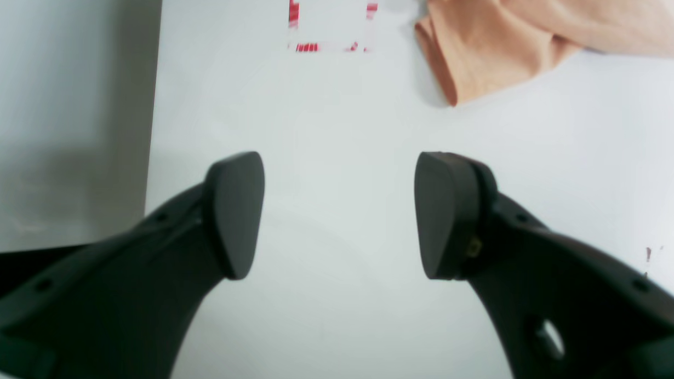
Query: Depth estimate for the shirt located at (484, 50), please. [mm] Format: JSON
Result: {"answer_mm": 244}
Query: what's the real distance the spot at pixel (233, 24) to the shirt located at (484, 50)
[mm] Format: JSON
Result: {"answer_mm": 241}
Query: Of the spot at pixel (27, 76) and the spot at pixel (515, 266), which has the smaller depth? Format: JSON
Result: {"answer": "spot at pixel (515, 266)"}
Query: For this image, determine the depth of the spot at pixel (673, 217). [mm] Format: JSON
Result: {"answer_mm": 207}
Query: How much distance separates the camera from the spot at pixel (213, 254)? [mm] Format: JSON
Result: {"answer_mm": 86}
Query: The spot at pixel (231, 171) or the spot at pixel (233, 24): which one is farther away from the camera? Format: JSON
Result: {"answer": "spot at pixel (233, 24)"}
